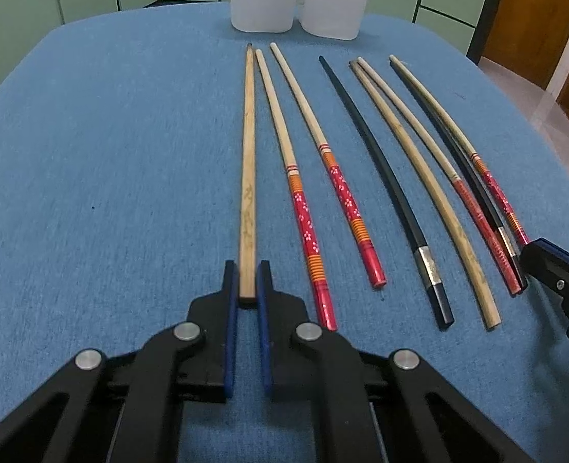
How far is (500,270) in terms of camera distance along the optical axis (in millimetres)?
148

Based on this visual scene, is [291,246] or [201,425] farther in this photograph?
[291,246]

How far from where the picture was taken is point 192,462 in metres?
0.087

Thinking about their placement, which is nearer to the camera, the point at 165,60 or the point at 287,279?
the point at 287,279

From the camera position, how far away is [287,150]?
17.2 cm

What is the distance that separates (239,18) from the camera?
26.6cm

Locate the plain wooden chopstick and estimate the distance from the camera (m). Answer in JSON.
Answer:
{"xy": [248, 166], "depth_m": 0.162}

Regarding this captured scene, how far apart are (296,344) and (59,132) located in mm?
205

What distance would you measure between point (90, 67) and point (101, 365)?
0.279 meters

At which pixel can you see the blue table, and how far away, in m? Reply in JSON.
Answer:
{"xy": [65, 177], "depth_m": 0.150}

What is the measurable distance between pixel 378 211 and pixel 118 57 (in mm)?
263

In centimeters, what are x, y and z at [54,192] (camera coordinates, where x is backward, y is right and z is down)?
(-14.3, -12.9, -1.9)

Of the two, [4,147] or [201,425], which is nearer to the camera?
[201,425]

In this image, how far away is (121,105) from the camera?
0.624ft

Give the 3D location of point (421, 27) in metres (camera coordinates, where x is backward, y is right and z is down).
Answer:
(-0.384, 0.226, -0.306)

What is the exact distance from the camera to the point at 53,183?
146 mm

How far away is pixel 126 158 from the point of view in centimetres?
16.2

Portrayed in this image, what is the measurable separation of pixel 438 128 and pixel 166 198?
20.0 centimetres

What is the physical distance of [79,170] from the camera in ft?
0.503
